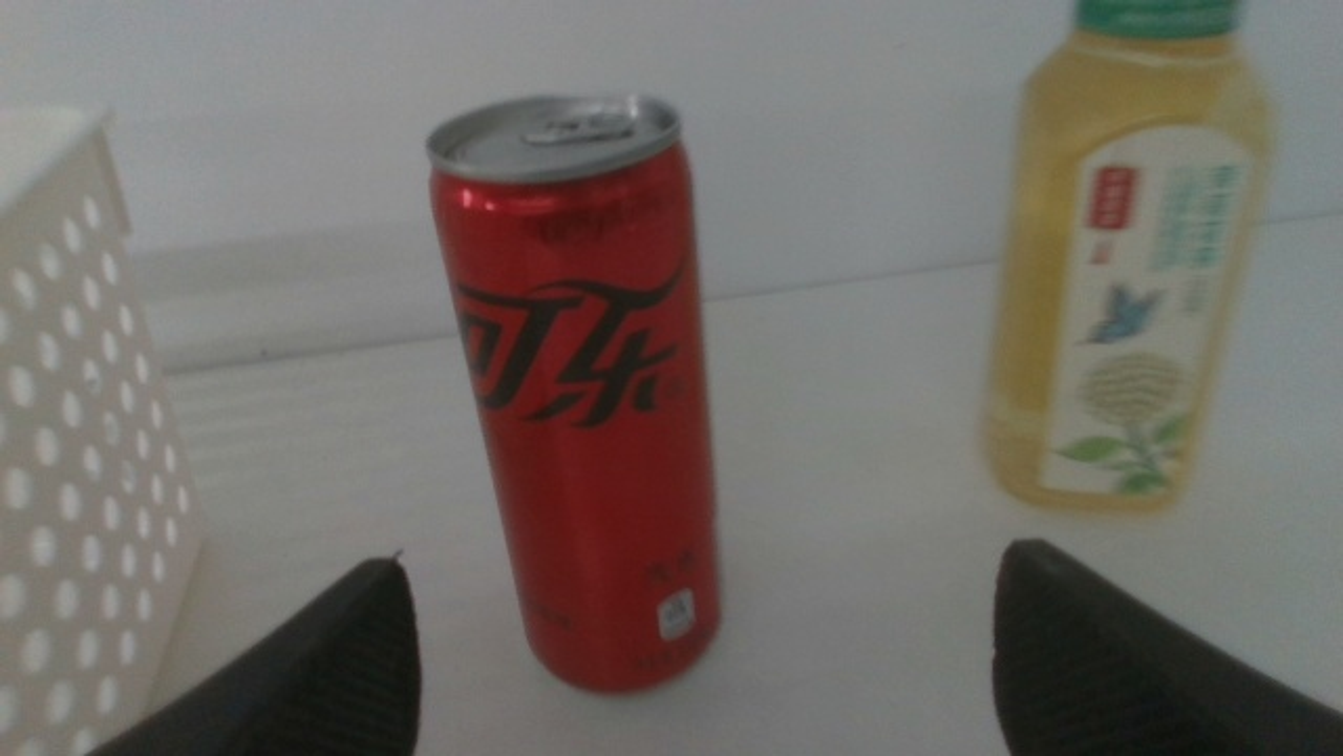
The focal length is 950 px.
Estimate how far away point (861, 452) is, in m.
0.343
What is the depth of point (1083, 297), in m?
0.266
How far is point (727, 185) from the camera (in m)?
0.418
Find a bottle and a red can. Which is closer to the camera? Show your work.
Bottle: at (1144, 139), depth ~ 24.2 cm
Red can: at (561, 169), depth ~ 17.0 cm
Depths: 17.0 < 24.2
Answer: red can
